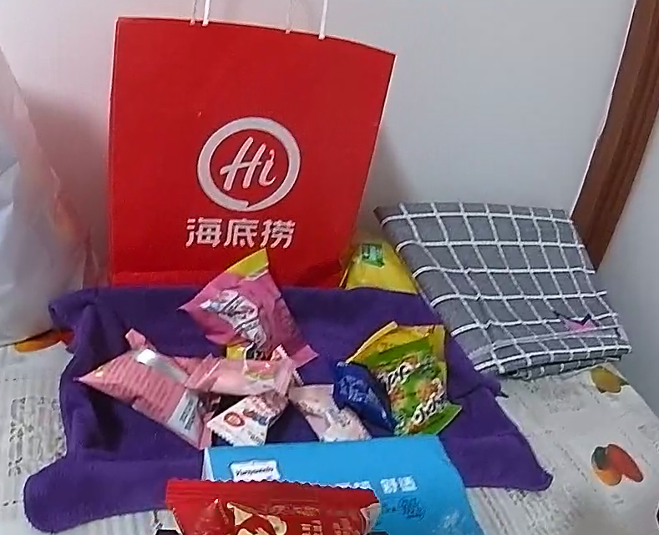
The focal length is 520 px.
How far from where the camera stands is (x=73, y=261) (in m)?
0.41

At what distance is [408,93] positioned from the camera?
59.0 cm

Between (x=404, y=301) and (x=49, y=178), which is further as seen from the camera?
(x=404, y=301)

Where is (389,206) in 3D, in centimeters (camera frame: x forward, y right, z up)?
(59.8, 7.0, 7.3)

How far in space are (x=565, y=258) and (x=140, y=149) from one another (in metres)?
0.57

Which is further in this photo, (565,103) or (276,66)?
(565,103)

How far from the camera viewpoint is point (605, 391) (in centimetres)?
54.9

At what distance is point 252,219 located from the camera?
449 millimetres

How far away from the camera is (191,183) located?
0.41m

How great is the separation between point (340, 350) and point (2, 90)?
365 mm

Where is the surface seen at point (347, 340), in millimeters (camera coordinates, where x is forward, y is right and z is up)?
(491, 17, -70)

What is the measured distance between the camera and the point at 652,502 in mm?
395

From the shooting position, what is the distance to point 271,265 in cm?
47.8

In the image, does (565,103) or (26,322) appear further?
(565,103)

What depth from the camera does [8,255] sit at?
33.7 cm

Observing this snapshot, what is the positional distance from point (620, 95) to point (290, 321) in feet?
2.12

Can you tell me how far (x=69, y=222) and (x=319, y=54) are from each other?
25.0 centimetres
